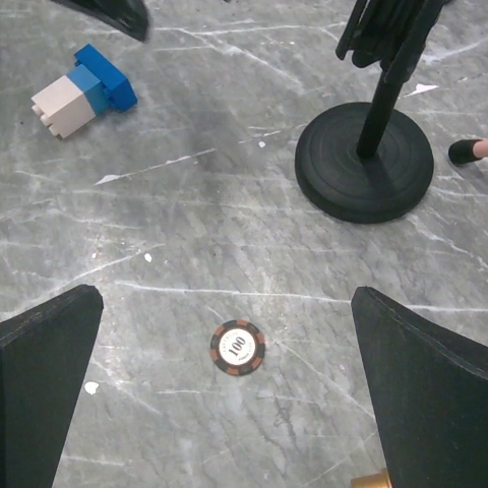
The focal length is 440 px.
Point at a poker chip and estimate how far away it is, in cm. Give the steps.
Position in the image: (239, 338)
Endpoints: (237, 319), (237, 375)
Size in the image = 375 - 319 = 56 px
Real size: about 4.0 cm
Depth = focal length * real size / size in the image = 440 * 4.0 / 56 = 31.4 cm
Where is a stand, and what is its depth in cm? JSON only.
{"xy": [365, 165], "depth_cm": 35.9}
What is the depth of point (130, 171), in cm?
39.5
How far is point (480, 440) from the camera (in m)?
0.070
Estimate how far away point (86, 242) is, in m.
0.369
